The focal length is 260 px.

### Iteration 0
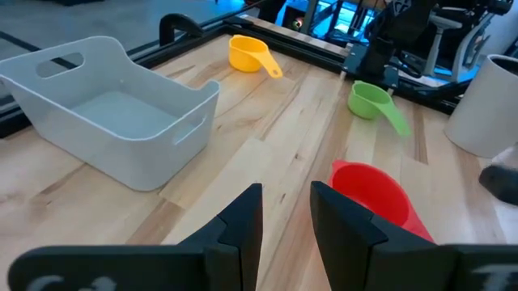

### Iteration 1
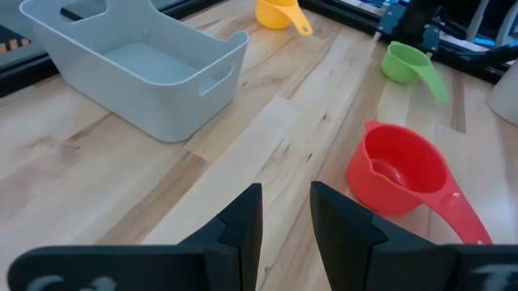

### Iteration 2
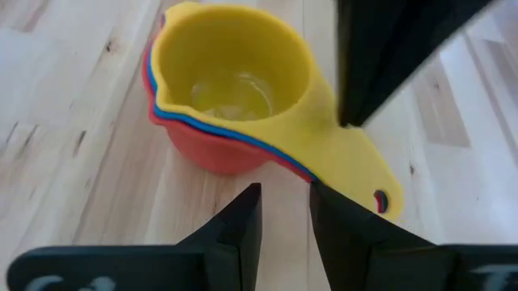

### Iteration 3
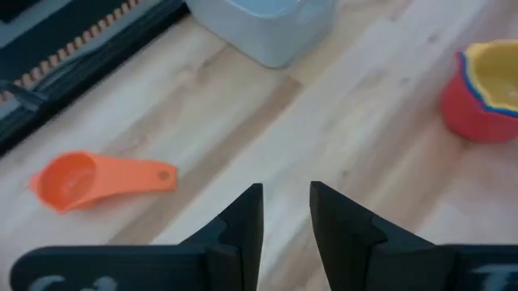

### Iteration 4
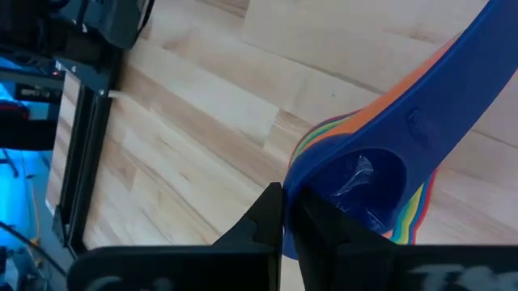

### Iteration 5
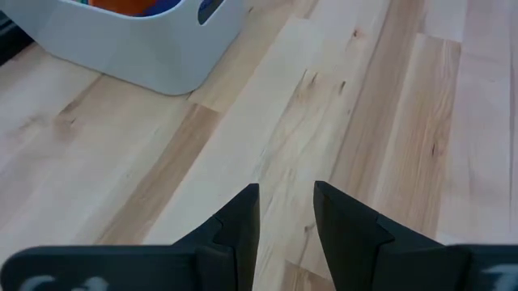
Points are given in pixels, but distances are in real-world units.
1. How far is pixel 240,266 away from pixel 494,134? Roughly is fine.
Close to 25 centimeters.
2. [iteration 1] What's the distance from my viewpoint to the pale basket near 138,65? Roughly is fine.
About 35 centimeters from the camera.
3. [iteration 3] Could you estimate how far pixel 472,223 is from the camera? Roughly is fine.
23 centimeters.
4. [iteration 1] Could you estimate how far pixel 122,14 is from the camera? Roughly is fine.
Looks like 34 centimeters.
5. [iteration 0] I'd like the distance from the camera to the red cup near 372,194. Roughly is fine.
The depth is 30 centimeters.
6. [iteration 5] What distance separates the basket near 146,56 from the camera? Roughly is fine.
Roughly 18 centimeters.
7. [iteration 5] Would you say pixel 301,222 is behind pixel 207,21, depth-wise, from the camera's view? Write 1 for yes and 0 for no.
0
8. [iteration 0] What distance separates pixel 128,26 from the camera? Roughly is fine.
I'd say 260 centimeters.
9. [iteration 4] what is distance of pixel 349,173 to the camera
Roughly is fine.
Looks like 11 centimeters.
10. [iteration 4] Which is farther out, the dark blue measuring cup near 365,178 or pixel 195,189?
I'd go with pixel 195,189.
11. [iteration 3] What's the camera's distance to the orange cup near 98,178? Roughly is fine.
About 26 centimeters.
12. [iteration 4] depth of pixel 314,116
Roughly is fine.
Roughly 23 centimeters.
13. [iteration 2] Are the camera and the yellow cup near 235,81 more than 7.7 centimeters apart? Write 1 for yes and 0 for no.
1
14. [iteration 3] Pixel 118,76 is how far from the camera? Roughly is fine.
Around 35 centimeters.
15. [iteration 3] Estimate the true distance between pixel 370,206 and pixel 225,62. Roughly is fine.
I'd say 25 centimeters.
